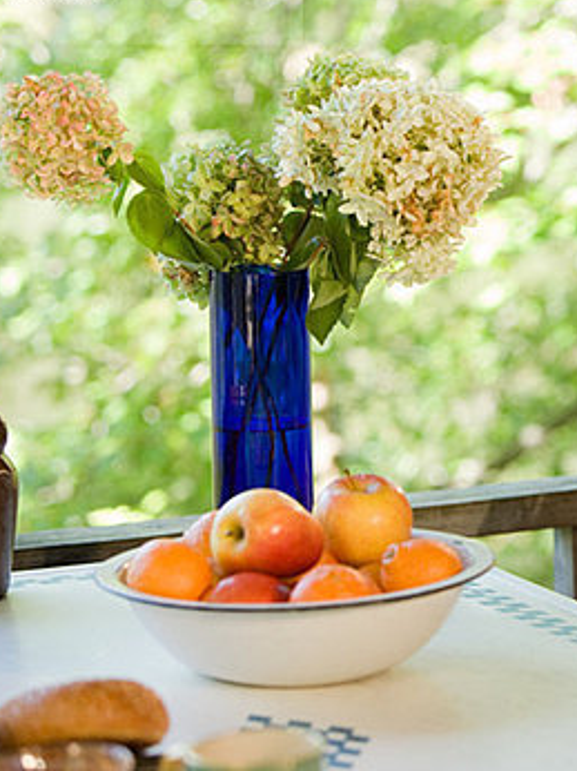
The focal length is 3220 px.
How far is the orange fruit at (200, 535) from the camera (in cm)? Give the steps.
Edge pixels: (214, 510), (209, 559)
Actual size ~ 3.8 cm
Size in pixels = sqrt((214 - 209)**2 + (559 - 510)**2) = 49 px
Depth = focal length * actual size / size in pixels = 3220 * 3.8 / 49 = 249.7 cm
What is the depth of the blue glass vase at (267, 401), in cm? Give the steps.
Edge pixels: (257, 265), (263, 488)
Actual size ~ 19.5 cm
Size in pixels = sqrt((263 - 257)**2 + (488 - 265)**2) = 223 px
Depth = focal length * actual size / size in pixels = 3220 * 19.5 / 223 = 281.6 cm
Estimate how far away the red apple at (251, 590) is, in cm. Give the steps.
Edge pixels: (207, 592), (289, 592)
Actual size ~ 6.2 cm
Size in pixels = 289 - 207 = 82 px
Depth = focal length * actual size / size in pixels = 3220 * 6.2 / 82 = 243.5 cm
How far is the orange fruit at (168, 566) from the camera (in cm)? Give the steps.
Edge pixels: (122, 573), (214, 573)
Actual size ~ 6.9 cm
Size in pixels = 214 - 122 = 92 px
Depth = focal length * actual size / size in pixels = 3220 * 6.9 / 92 = 241.5 cm
